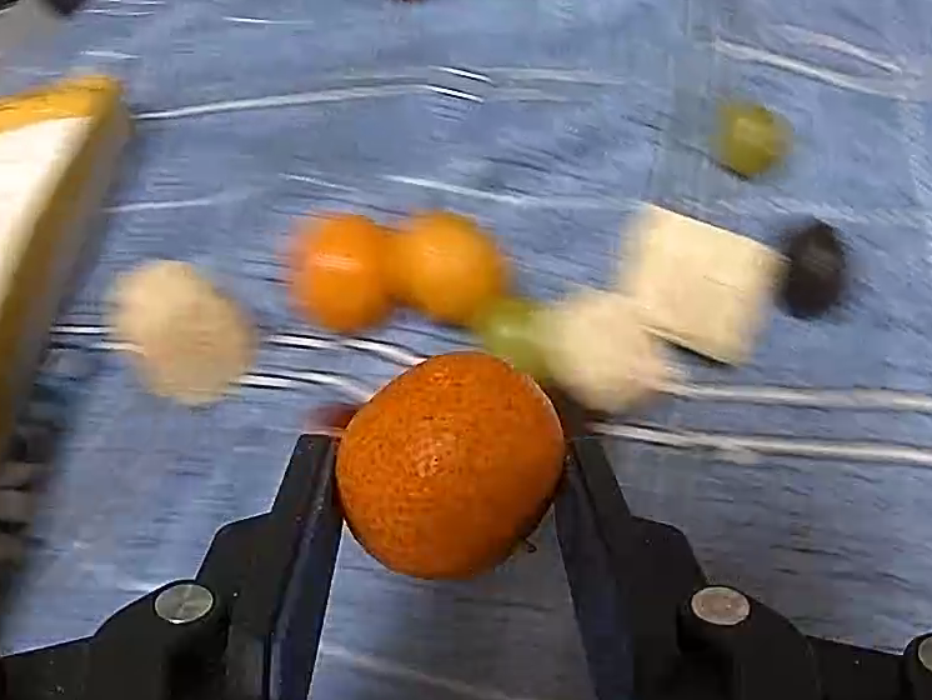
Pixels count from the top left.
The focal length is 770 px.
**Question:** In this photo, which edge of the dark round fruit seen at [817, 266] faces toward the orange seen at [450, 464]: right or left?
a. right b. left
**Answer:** b

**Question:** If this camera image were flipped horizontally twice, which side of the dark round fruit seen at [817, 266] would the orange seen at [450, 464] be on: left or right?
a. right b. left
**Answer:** b

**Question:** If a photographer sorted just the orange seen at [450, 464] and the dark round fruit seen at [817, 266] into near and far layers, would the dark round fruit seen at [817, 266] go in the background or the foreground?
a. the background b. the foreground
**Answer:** a

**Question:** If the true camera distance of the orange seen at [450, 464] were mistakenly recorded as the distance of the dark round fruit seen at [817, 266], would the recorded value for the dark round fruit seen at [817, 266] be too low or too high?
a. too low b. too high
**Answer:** a

